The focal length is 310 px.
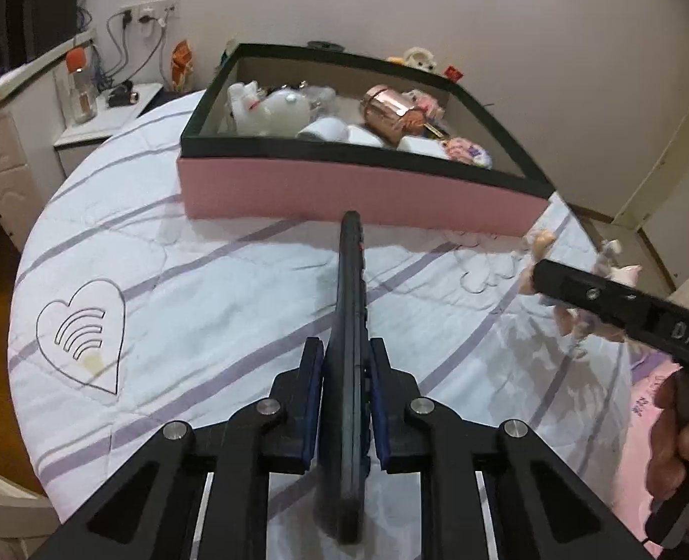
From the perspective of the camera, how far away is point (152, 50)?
2.310ft

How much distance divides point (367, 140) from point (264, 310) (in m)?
0.162

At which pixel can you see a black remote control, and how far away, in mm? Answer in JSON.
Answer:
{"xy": [348, 319], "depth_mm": 117}

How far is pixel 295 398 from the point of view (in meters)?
0.084

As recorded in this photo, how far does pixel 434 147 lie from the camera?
9.78 inches

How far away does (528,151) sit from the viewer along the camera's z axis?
4.624 feet

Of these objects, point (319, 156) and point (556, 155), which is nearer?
point (319, 156)

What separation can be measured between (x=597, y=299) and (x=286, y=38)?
116.0cm

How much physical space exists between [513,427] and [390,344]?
0.320 ft

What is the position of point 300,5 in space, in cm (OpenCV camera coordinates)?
(-14.6, -92.5, 72.5)

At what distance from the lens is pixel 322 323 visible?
15.8 centimetres

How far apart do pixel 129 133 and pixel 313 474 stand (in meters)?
0.309

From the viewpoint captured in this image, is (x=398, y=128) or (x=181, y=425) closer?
(x=181, y=425)

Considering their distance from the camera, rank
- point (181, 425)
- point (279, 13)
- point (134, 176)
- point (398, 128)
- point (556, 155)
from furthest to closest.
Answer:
point (556, 155) → point (279, 13) → point (398, 128) → point (134, 176) → point (181, 425)

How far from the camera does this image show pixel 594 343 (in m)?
0.192

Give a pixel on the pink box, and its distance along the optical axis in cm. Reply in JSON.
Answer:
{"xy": [348, 195], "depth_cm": 18.6}

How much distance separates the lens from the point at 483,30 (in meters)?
0.836

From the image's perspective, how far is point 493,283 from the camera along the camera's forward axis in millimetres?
205

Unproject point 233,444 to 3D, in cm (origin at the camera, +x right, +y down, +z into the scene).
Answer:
(-2.6, 3.9, 6.2)
